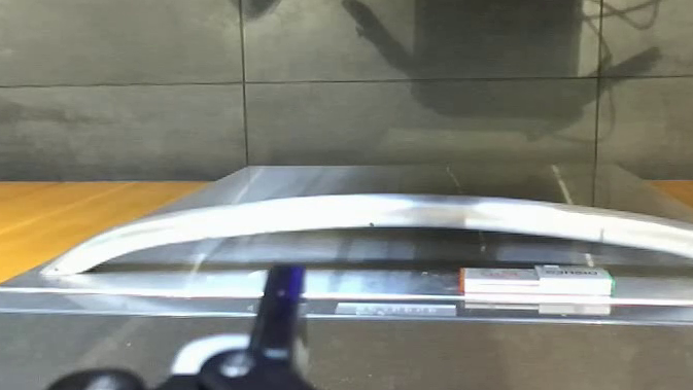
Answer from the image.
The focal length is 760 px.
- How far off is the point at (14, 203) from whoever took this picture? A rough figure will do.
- ~1.1 metres.
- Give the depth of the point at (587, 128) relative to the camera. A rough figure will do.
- ~1.3 metres.
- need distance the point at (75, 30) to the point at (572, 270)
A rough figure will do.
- ~1.1 metres.
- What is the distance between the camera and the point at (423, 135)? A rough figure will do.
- ~1.3 metres.
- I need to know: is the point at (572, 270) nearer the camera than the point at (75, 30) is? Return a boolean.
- True
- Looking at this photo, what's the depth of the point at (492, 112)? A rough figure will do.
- ~1.3 metres.
